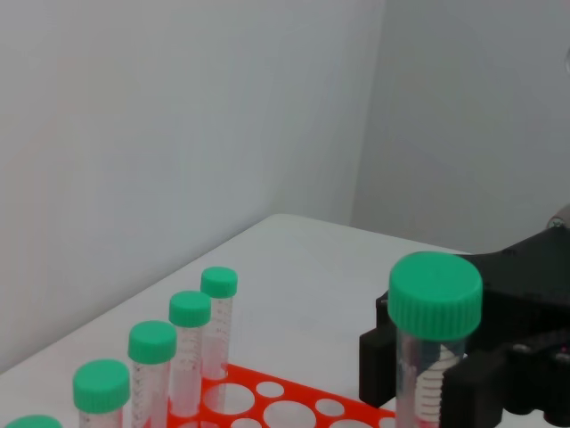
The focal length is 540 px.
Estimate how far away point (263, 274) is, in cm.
60.0
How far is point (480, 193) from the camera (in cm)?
113.9
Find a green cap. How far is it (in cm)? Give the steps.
Position in the image: (101, 391)
Edges: (73, 386), (128, 386)
Apparent size = 128 - 73 = 55 px
Physical size ~ 2.0 cm
Depth = focal length * physical size / apparent size = 540 * 2.0 / 55 = 19.6 cm
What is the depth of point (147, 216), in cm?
52.9
